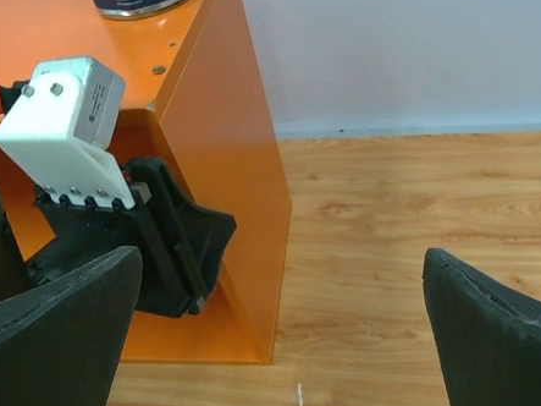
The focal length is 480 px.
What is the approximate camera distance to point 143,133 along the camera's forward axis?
28.5 cm

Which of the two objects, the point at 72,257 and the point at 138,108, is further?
the point at 138,108

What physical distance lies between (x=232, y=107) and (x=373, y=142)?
370 mm

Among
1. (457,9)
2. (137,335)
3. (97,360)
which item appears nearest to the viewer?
(97,360)

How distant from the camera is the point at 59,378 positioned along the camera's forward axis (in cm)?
10.6

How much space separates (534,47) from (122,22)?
1.793 feet

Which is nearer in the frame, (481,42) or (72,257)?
(72,257)

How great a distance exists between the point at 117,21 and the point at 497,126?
585 mm

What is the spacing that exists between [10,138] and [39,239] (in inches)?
9.73

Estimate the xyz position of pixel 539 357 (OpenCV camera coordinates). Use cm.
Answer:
(4.4, 2.5, 7.4)

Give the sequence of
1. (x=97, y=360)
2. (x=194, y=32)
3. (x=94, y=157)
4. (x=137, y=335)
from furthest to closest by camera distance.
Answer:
1. (x=137, y=335)
2. (x=194, y=32)
3. (x=94, y=157)
4. (x=97, y=360)

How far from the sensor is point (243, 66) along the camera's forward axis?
44.7cm

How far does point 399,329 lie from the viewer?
0.516 meters

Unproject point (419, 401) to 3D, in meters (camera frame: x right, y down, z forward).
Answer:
(0.148, 0.197, 0.461)

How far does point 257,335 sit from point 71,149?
0.983ft

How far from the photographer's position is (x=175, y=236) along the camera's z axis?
0.270 meters

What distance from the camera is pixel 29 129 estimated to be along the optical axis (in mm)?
223

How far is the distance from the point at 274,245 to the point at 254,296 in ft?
0.336

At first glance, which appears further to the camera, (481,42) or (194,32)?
(481,42)

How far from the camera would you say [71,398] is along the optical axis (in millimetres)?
111

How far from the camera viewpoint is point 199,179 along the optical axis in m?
0.333

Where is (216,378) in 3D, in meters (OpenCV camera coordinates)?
(-0.058, 0.191, 0.523)

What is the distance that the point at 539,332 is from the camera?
0.079 metres
